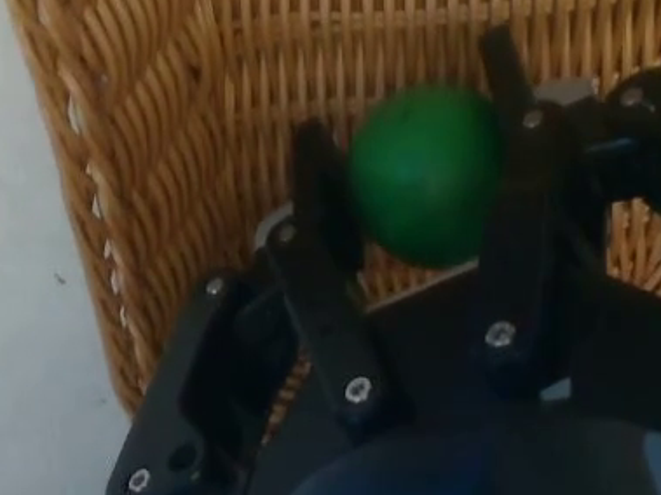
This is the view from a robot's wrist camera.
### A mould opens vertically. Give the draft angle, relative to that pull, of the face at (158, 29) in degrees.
21

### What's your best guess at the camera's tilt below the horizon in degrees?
54

